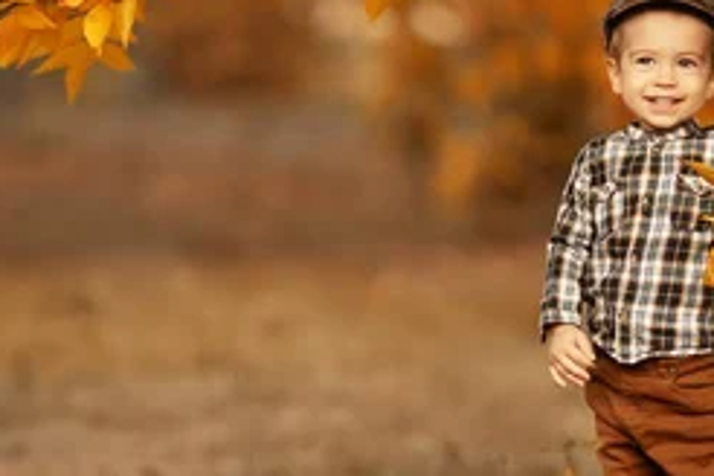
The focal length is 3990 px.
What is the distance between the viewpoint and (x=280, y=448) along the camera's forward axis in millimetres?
20373

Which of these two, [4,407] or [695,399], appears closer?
[695,399]

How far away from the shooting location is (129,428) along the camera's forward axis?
22044 millimetres

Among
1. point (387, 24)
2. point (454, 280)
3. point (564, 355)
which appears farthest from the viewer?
point (387, 24)

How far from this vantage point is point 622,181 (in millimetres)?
10298

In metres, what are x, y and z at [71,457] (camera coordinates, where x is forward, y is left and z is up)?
(19.95, 1.43, -1.10)

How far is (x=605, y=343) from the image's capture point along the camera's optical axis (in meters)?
10.2

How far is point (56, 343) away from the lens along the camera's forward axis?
27451 millimetres

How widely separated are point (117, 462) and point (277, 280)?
1693cm

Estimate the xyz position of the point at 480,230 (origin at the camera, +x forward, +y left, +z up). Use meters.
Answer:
(44.59, -1.38, 0.08)

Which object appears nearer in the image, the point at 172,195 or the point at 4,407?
the point at 4,407

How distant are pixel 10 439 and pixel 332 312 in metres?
10.9

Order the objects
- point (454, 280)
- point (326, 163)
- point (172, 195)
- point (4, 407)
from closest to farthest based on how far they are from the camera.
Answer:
point (4, 407) → point (454, 280) → point (172, 195) → point (326, 163)

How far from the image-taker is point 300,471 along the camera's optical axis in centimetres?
1825

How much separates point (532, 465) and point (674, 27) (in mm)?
7570

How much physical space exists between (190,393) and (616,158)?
14169 mm

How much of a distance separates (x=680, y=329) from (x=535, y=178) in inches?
1285

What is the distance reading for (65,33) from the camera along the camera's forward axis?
9.63 meters

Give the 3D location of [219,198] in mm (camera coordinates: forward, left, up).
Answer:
(56499, 1951, 554)

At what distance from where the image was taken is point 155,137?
76750 millimetres

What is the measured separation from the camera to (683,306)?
10.1 m

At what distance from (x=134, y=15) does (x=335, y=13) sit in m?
68.3

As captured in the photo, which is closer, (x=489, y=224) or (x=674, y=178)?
(x=674, y=178)
